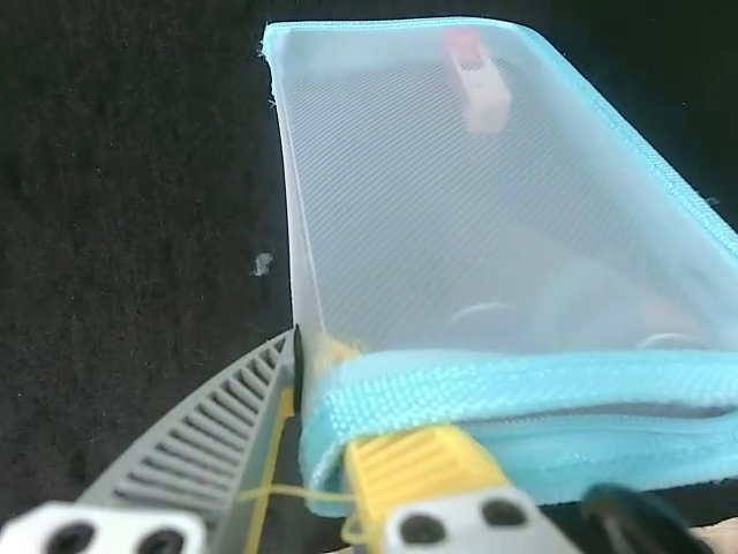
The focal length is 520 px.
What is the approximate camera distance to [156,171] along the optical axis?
0.305 meters

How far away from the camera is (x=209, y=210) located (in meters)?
0.301

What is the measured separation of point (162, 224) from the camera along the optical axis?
300mm

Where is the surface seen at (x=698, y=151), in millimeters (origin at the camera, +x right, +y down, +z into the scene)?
(209, -80, 330)

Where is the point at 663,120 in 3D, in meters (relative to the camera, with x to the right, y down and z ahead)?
(0.189, -0.100, 0.334)

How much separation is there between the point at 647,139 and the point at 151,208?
308 mm

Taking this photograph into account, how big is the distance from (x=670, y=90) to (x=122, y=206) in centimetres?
34.7

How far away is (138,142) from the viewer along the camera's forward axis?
30.8 centimetres

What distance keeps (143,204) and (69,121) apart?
0.070 meters

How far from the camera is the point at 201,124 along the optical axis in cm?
30.8

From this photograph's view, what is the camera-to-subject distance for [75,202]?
0.304m

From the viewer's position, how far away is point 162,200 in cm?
30.2

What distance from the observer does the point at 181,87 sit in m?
0.312

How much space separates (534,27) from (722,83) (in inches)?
4.92

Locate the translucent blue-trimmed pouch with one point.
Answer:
(461,196)
